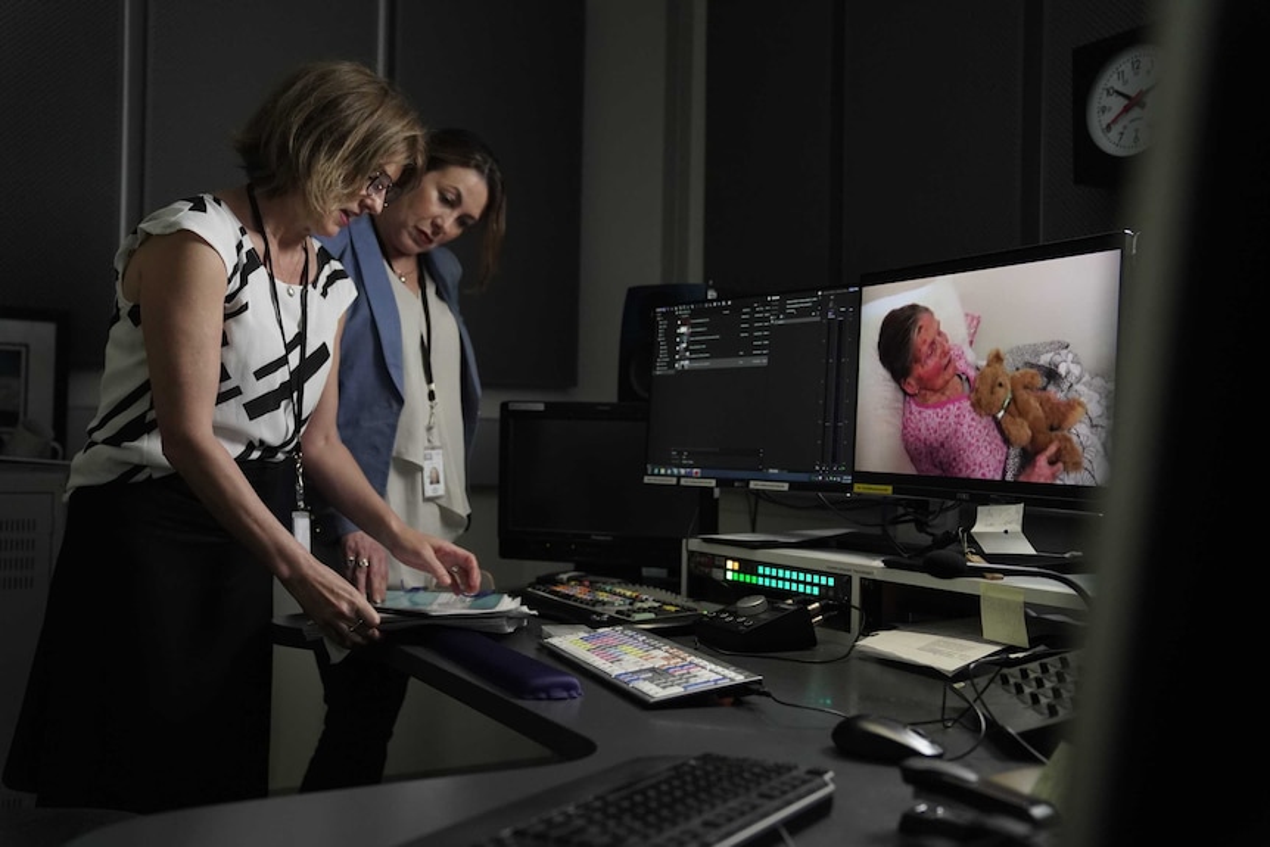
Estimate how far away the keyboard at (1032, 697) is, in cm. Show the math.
Edge pixels: (973, 690), (1078, 690)
Real size ≈ 11.1 cm
Size in the image = 1078 − 973 = 105 px
Focal length ≈ 1020 px
Depth = focal length × real size ÷ size in the image = 1020 × 11.1 ÷ 105 = 107.8 cm
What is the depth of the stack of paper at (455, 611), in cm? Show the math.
Edge pixels: (376, 606), (535, 613)
Real size ≈ 23.7 cm
Size in the image = √((535 − 376)² + (613 − 606)²) = 159 px
Depth = focal length × real size ÷ size in the image = 1020 × 23.7 ÷ 159 = 152.0 cm
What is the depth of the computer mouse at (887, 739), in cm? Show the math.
Edge pixels: (831, 731), (943, 754)
Real size ≈ 10.3 cm
Size in the image = √((943 − 831)² + (754 − 731)²) = 114 px
Depth = focal length × real size ÷ size in the image = 1020 × 10.3 ÷ 114 = 92.2 cm
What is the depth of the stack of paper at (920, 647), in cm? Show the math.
Edge pixels: (855, 647), (1003, 646)
Real size ≈ 19.2 cm
Size in the image = √((1003 − 855)² + (647 − 646)²) = 148 px
Depth = focal length × real size ÷ size in the image = 1020 × 19.2 ÷ 148 = 132.3 cm
